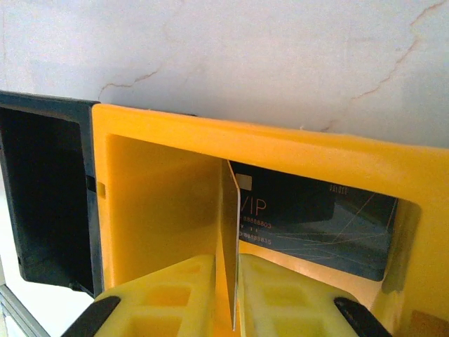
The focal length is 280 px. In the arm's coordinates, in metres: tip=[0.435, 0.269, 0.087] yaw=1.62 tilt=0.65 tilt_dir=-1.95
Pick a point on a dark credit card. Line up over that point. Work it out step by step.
Dark credit card: at (316, 225)
Where the gripper would land: (293, 213)
Offset right in the image ≈ 0.012 m
Offset up in the image ≈ -0.004 m
Image right, in the arm's axes = (cos(yaw), sin(yaw)) = (cos(1.62), sin(1.62)) = (-0.049, 0.999)
Image up, in the arm's axes = (-sin(yaw), cos(yaw)) = (-0.999, -0.049)
Move = offset right * image right + offset up * image up = 0.012 * (-0.049, 0.999) + (-0.004) * (-0.999, -0.049) = (0.003, 0.012) m
New position = tip + move = (0.435, 0.269) + (0.003, 0.012) = (0.438, 0.281) m
Distance to move = sqrt(0.003^2 + 0.012^2) = 0.012 m
Lined up before the move (within 0.02 m)? 0.012 < 0.02, so yes
